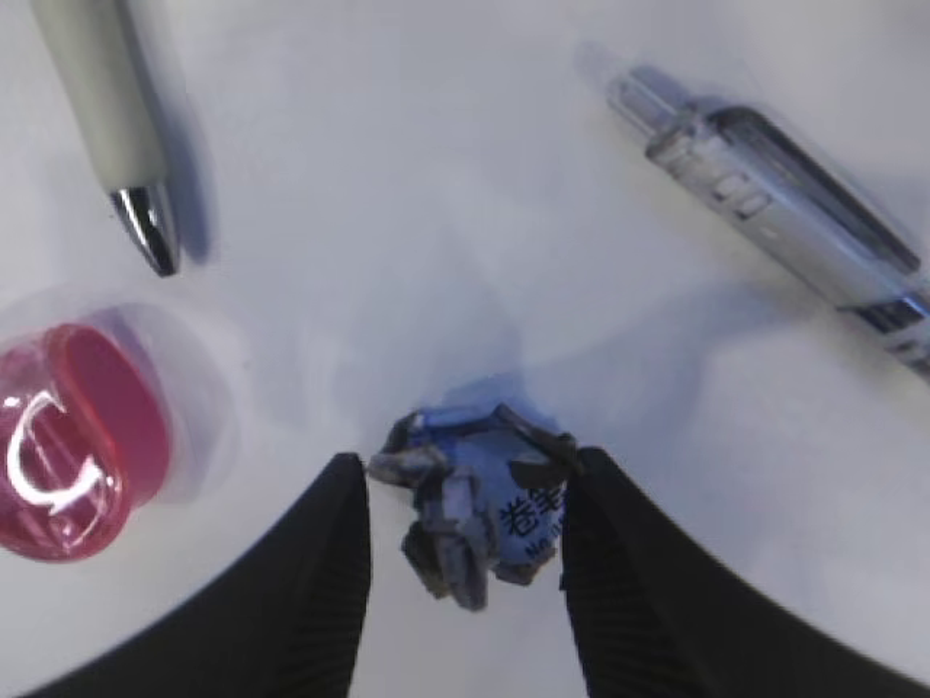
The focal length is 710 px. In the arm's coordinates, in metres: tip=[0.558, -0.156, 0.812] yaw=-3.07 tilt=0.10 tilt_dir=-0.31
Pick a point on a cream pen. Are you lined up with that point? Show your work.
Cream pen: at (102, 102)
Going straight down, the gripper lands at: (461, 470)
Gap right in the picture ~ -0.059 m
Gap up in the picture ~ 0.057 m
Picture right, in the arm's axes = (cos(yaw), sin(yaw)) = (cos(-3.07), sin(-3.07)) = (-0.997, -0.072)
Picture up, in the arm's axes = (-sin(yaw), cos(yaw)) = (0.072, -0.997)
Move = gap right * picture right + gap up * picture up = -0.059 * (-0.997, -0.072) + 0.057 * (0.072, -0.997) = (0.063, -0.053) m
Goal = tip + move = (0.558, -0.156) + (0.063, -0.053) = (0.621, -0.209) m
Length of the move = sqrt(0.063**2 + (-0.053)**2) = 0.082 m
Lined up (within 0.02 m)? 0.082 >= 0.02, so no
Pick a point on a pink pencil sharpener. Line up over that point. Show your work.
Pink pencil sharpener: at (66, 458)
Going straight down, the gripper lands at: (461, 470)
Gap right in the picture ~ -0.070 m
Gap up in the picture ~ -0.001 m
Picture right, in the arm's axes = (cos(yaw), sin(yaw)) = (cos(-3.07), sin(-3.07)) = (-0.997, -0.072)
Picture up, in the arm's axes = (-sin(yaw), cos(yaw)) = (0.072, -0.997)
Move = gap right * picture right + gap up * picture up = -0.070 * (-0.997, -0.072) + (-0.001) * (0.072, -0.997) = (0.070, 0.006) m
Goal = tip + move = (0.558, -0.156) + (0.070, 0.006) = (0.628, -0.150) m
Length of the move = sqrt(0.070**2 + 0.006**2) = 0.070 m
Lined up before the move (within 0.02 m)? 0.070 >= 0.02, so no
